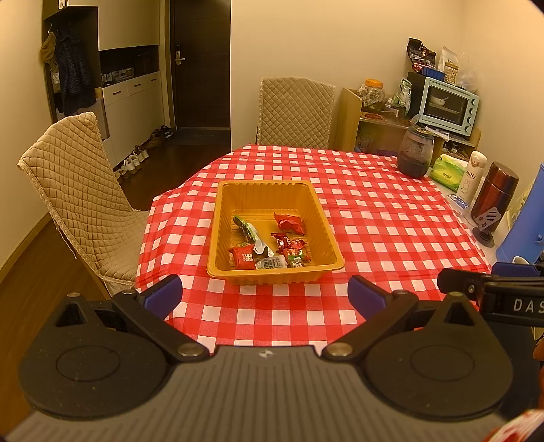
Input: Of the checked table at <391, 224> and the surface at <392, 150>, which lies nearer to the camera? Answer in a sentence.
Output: Depth-wise, of the checked table at <391, 224> and the surface at <392, 150>, the nearer is the checked table at <391, 224>.
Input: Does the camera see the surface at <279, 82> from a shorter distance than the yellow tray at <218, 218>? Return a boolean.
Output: False
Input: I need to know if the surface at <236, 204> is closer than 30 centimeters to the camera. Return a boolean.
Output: False
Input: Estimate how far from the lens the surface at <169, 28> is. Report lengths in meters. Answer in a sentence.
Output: The distance between the lens and the surface at <169, 28> is 2.459 meters.
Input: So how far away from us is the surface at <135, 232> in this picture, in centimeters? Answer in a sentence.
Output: From the viewpoint of this photo, the surface at <135, 232> is 103.7 centimeters away.
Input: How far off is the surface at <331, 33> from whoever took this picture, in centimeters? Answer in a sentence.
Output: The surface at <331, 33> sits 128.2 centimeters from the camera.
